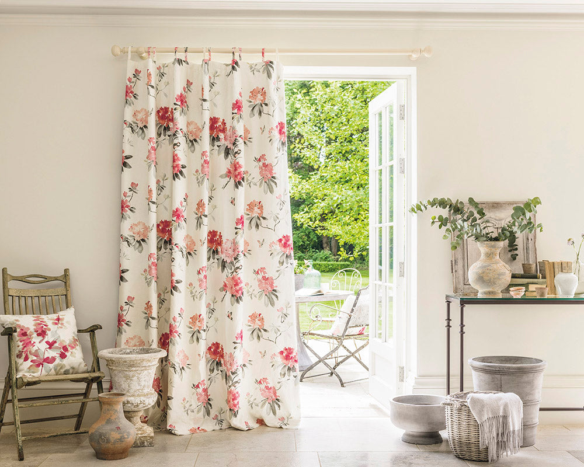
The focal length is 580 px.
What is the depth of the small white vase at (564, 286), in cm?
365.6
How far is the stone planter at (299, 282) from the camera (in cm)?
610.2
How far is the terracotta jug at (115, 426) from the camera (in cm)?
320.7
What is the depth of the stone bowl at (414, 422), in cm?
342.6
